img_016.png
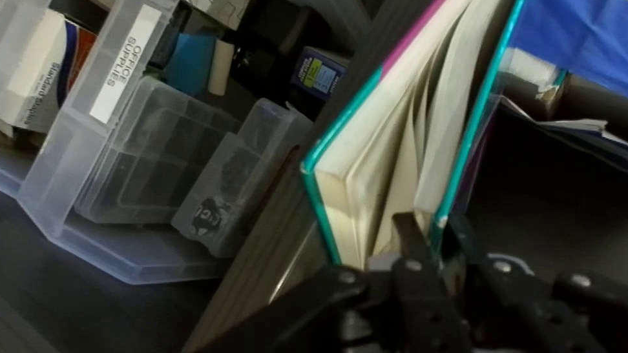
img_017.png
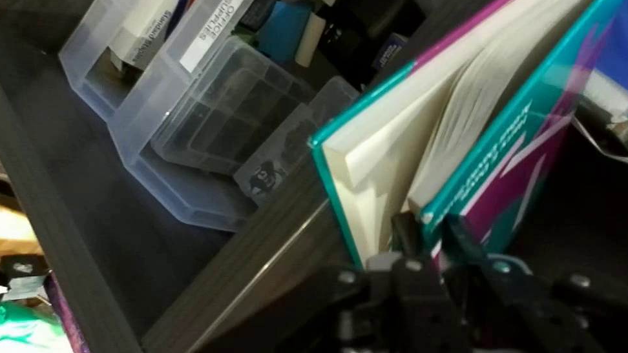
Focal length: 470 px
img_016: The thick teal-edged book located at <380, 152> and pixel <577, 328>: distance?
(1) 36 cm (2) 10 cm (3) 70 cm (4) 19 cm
(2) 10 cm
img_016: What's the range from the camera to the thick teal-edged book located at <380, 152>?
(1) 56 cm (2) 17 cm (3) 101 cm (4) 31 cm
(2) 17 cm
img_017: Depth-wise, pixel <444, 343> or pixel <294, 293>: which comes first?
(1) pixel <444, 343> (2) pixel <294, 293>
(1) pixel <444, 343>
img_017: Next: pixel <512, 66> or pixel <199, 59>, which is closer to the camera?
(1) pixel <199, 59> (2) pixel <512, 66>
(2) pixel <512, 66>
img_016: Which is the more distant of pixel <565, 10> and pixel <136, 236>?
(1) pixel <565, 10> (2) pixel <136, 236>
(2) pixel <136, 236>
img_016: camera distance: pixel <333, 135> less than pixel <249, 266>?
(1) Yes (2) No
(1) Yes
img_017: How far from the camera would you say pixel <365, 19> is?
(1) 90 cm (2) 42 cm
(2) 42 cm
